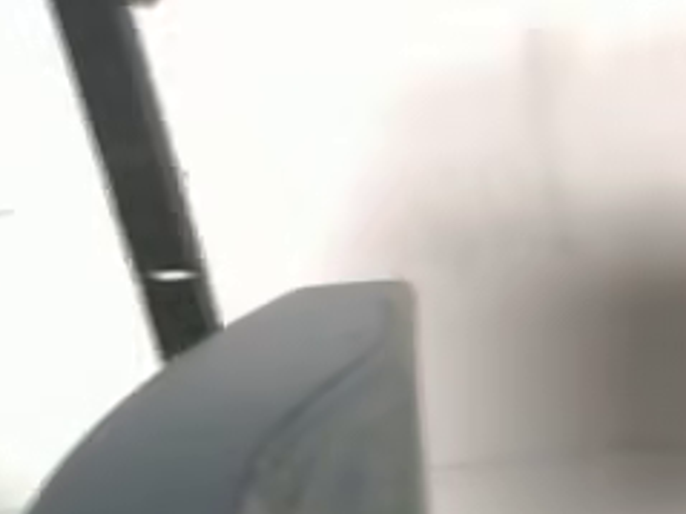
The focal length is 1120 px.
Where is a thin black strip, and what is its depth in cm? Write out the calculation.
Location: (104, 53)
Edges: (99, 163), (168, 142)
Apparent size = sqrt((168 - 99)^2 + (163 - 142)^2) = 72 px
Real size: about 1.8 cm
Depth = focal length * real size / apparent size = 1120 * 1.8 / 72 = 28.0 cm
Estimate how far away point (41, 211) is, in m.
0.287
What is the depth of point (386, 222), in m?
0.284
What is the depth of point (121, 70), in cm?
26.9
